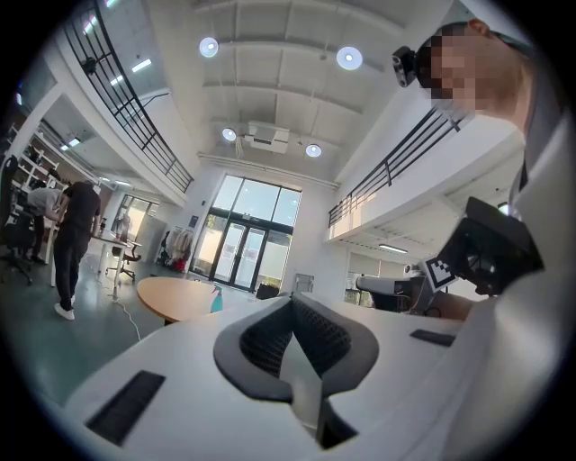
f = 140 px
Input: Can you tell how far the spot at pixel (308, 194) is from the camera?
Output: about 5.11 m
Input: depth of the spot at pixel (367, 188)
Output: about 2.95 m
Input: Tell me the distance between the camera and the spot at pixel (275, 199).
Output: about 5.17 m
